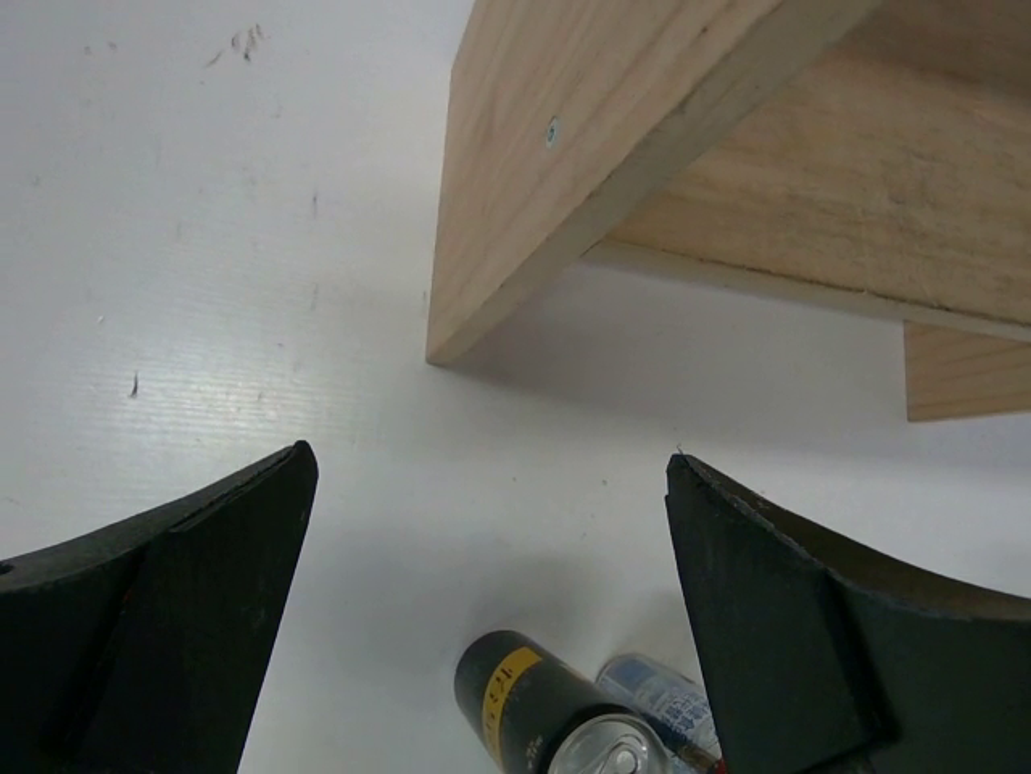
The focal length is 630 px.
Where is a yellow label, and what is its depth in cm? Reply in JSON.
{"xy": [521, 660], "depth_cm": 31.2}
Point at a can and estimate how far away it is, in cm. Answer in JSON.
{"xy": [538, 716], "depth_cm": 25.4}
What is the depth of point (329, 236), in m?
0.375
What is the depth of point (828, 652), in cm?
7.4
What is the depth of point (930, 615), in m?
0.057
